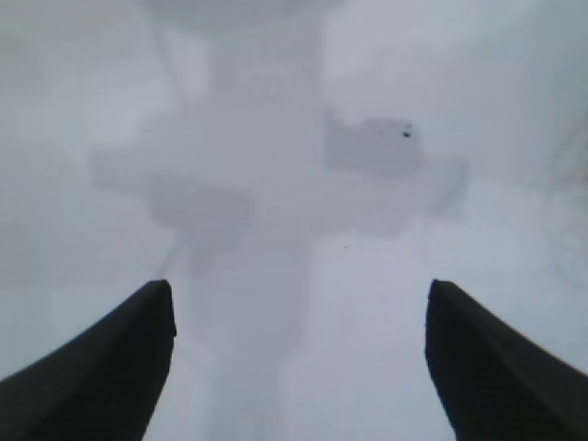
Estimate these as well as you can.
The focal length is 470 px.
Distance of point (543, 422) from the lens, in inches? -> Approximately 2.7 in.
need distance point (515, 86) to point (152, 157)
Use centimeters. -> Roughly 16.9 cm in a straight line.
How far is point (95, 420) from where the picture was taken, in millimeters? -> Point (95, 420) sits about 81 mm away.
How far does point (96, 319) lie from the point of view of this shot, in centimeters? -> The camera is 26.4 cm from point (96, 319).
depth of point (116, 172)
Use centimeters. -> The camera is 23.3 cm from point (116, 172).
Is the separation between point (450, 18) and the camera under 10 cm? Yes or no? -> no
